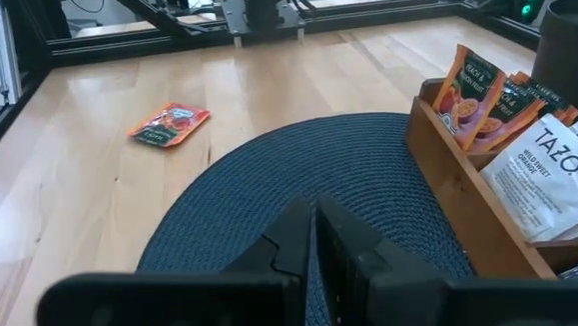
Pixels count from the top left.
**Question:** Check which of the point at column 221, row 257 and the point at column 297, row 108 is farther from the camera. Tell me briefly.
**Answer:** The point at column 297, row 108, by depth.

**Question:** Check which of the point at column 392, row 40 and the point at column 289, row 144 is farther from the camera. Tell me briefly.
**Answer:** The point at column 392, row 40, by depth.

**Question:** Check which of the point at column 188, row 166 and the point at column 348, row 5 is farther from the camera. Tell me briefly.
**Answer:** The point at column 348, row 5, by depth.

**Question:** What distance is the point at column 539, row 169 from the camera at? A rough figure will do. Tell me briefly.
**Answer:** About 8in.

